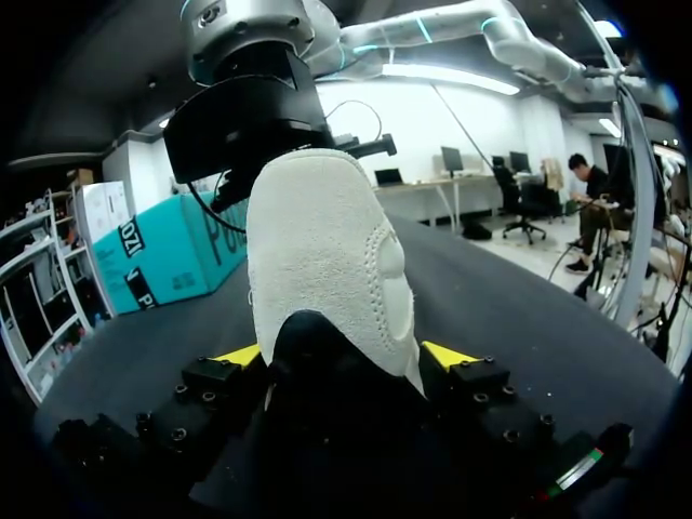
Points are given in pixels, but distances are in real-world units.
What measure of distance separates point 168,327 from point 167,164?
153.23 inches

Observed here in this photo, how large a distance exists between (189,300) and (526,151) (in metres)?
5.299

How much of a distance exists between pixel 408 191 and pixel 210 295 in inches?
128.22

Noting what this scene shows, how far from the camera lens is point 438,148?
9.775 ft

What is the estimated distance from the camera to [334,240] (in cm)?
7.1

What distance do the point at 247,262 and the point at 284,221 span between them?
0.406 metres

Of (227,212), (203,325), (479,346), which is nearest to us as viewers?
(479,346)

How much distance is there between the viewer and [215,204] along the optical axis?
16.1 centimetres

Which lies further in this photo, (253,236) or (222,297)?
(222,297)

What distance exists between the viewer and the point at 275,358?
73mm

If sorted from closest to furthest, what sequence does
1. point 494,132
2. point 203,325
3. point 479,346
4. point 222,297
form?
point 479,346
point 203,325
point 222,297
point 494,132

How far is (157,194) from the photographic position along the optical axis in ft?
8.642

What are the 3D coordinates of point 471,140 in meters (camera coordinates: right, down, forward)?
(2.010, -2.016, 2.859)

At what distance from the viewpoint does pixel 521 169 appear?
307.8 cm

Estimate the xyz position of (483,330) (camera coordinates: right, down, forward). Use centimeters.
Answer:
(9.8, 4.6, 13.8)

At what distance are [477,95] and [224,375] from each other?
15.469 ft

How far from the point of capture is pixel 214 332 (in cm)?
20.1

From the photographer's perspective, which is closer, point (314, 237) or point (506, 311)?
point (314, 237)

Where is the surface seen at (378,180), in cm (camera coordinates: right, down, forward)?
(42.7, -113.1, 285.3)

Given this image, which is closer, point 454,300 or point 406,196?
point 454,300

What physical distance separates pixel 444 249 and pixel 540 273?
6.430 feet

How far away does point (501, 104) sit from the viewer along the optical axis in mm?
2788

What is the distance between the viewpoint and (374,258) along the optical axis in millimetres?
73
